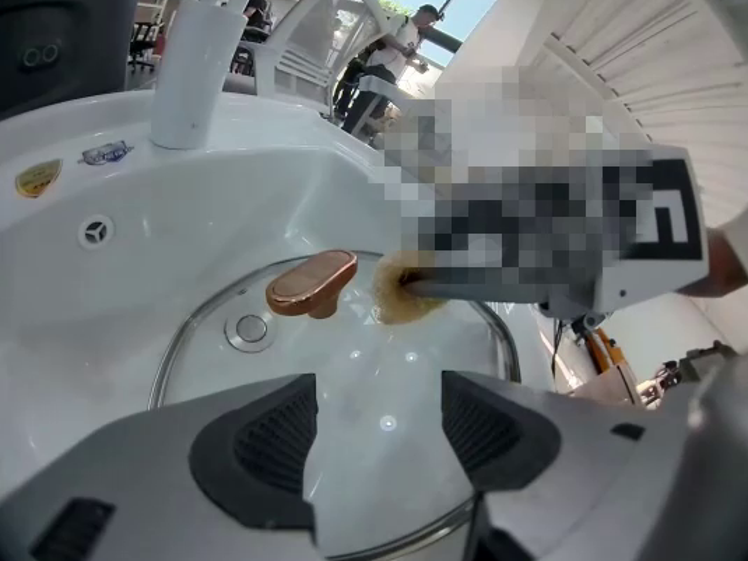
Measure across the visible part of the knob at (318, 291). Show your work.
Actual size ≈ 4.5 cm
Endpoints: (302, 261), (332, 315)
Apparent size = sqrt((332 - 302)^2 + (315 - 261)^2) = 62 px
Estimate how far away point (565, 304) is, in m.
0.104
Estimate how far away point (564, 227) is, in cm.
9.8
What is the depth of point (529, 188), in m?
0.111
